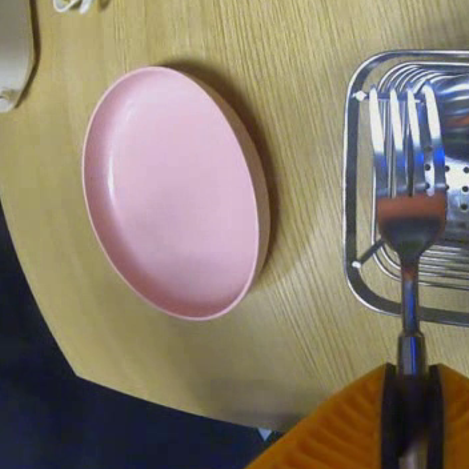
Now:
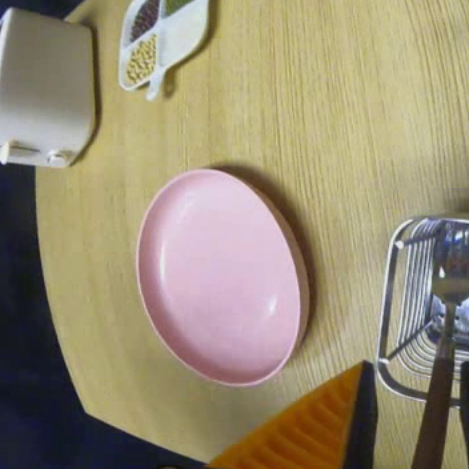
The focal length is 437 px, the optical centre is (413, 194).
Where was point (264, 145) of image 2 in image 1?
[205, 33]
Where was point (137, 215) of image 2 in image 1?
[81, 133]
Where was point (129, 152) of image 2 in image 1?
[70, 77]
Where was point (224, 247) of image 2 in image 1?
[171, 157]
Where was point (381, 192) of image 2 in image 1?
[342, 65]
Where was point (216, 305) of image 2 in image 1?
[171, 227]
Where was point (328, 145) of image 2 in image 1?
[276, 22]
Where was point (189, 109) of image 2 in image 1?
[125, 15]
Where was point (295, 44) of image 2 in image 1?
out of view
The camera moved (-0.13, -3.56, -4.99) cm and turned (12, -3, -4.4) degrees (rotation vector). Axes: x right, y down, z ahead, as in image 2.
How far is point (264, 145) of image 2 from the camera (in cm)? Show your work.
Same point in image 1: (205, 33)
Lens distortion: too large to triangulate
Depth ≈ 35.5 cm
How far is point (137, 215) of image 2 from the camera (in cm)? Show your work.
Same point in image 1: (81, 133)
Lens distortion: too large to triangulate
Depth ≈ 41.1 cm
